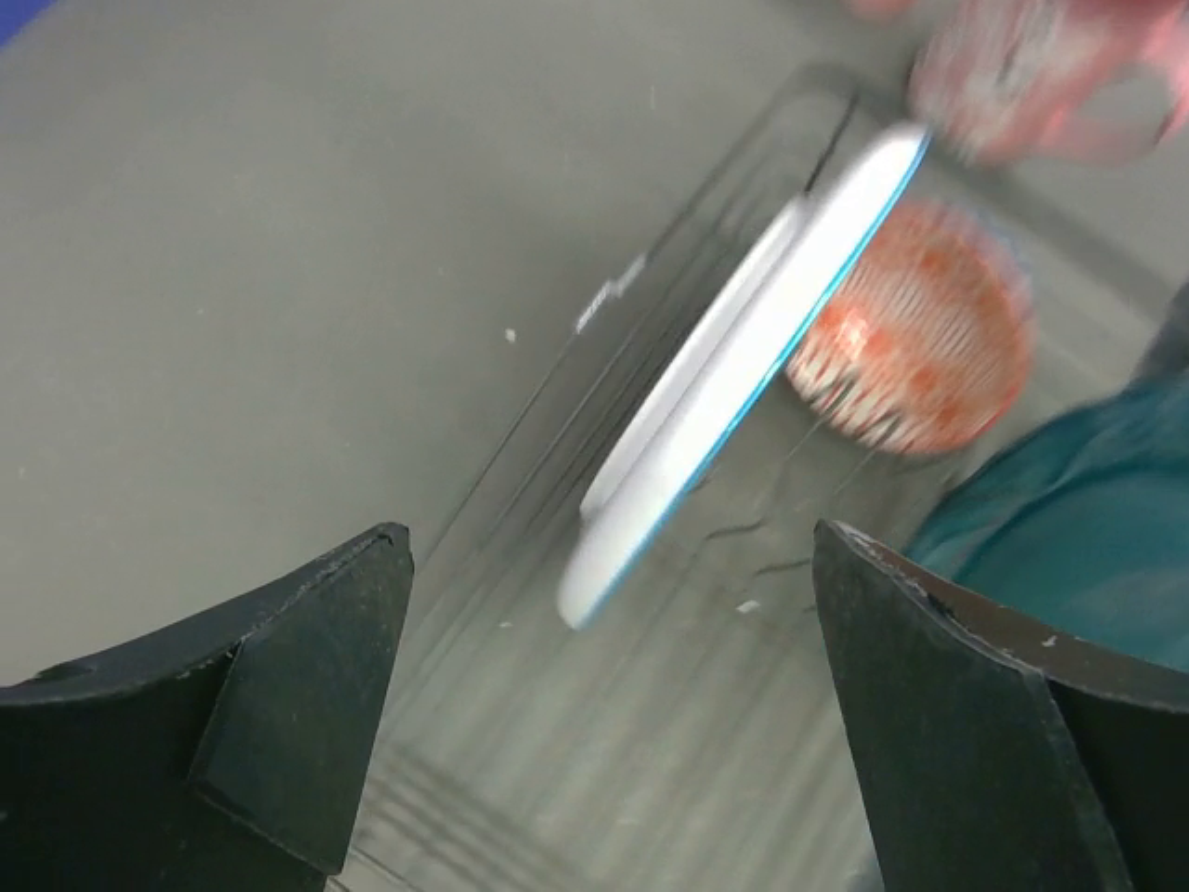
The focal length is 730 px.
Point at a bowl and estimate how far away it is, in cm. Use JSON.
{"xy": [911, 335], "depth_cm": 35.8}
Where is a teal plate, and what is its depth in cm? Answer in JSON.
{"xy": [1078, 502], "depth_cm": 31.0}
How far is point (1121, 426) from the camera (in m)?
0.301
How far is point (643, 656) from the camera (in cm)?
36.0
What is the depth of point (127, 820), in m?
0.066
